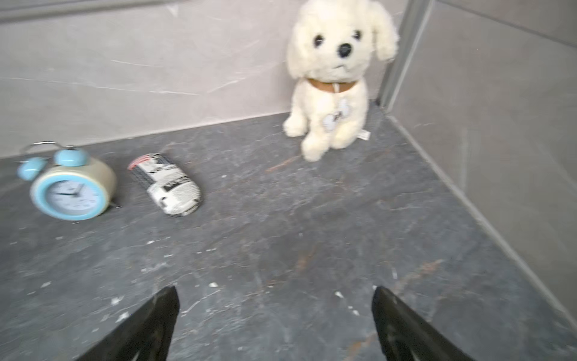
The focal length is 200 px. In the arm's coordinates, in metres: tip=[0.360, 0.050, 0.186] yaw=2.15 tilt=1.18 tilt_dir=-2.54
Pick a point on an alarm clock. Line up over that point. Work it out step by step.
Alarm clock: pixel (73, 187)
Going straight down, the gripper lands at: (287, 339)
Offset right in the picture ≈ -0.295 m
Offset up in the picture ≈ 0.155 m
Picture right, in the arm's axes = (cos(yaw), sin(yaw)) = (cos(2.15), sin(2.15)) = (-0.547, 0.837)
Picture up, in the arm's axes = (-sin(yaw), cos(yaw)) = (-0.837, -0.547)
Move = offset right · picture right + offset up · picture up = -0.295 · (-0.547, 0.837) + 0.155 · (-0.837, -0.547) = (0.032, -0.332) m
New position = tip + move = (0.360, 0.050) + (0.032, -0.332) = (0.392, -0.282) m
Distance to move = √(0.032² + (-0.332)²) = 0.334 m
Lined up already (within 0.02 m)? 0.334 ≥ 0.02, so no
